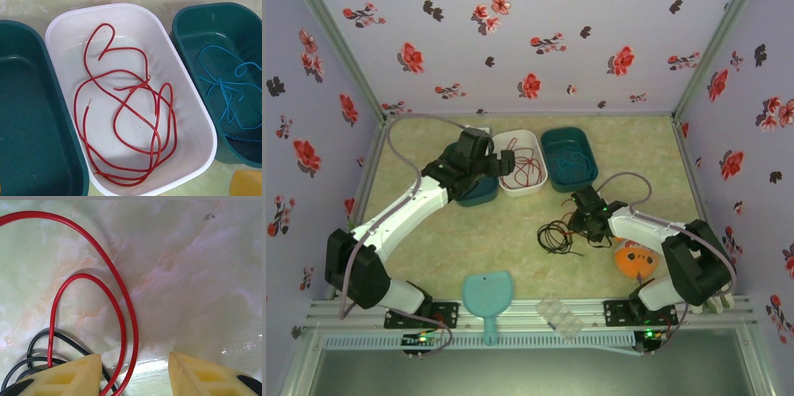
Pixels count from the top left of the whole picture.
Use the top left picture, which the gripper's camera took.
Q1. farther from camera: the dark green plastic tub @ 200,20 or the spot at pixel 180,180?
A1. The dark green plastic tub @ 200,20.

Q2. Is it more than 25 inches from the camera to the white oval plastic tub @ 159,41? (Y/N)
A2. N.

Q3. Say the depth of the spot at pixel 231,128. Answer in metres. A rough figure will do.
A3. About 0.37 metres.

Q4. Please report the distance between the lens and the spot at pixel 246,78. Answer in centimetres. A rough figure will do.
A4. About 41 centimetres.

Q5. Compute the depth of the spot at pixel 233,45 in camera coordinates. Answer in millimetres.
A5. About 431 millimetres.

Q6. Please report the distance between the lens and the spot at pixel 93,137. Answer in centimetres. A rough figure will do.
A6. About 31 centimetres.

